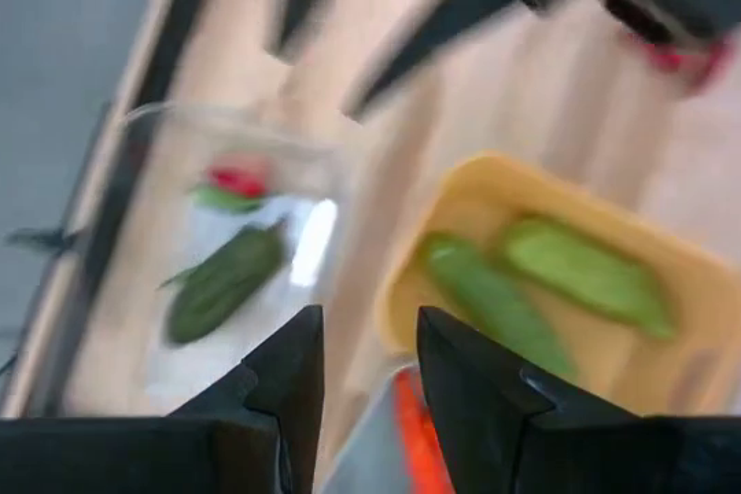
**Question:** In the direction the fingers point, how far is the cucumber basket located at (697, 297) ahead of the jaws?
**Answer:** 171 millimeters

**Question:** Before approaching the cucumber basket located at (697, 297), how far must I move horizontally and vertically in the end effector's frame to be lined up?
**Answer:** 235 millimeters to the right and 74 millimeters down

